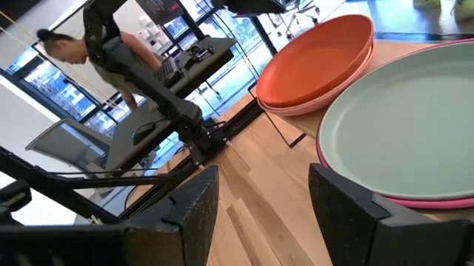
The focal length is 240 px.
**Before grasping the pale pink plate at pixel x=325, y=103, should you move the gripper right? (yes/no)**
yes

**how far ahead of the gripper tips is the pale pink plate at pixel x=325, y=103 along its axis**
~0.222 metres

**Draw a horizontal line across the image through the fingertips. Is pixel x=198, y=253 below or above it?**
below

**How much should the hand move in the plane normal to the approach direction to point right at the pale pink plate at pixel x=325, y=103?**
0.102 metres right, 0.022 metres down

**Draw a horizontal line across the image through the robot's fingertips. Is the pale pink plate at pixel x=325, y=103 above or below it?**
above

